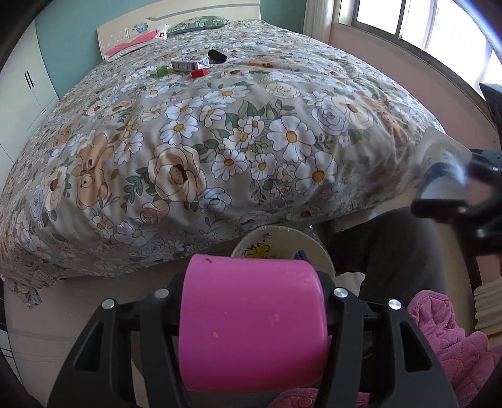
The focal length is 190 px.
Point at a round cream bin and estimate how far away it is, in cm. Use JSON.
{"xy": [317, 251], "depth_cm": 44.6}
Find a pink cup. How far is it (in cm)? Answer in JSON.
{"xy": [251, 323], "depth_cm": 5.7}
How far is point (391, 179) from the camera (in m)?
0.38
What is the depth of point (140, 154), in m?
0.25
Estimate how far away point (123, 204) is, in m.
0.25
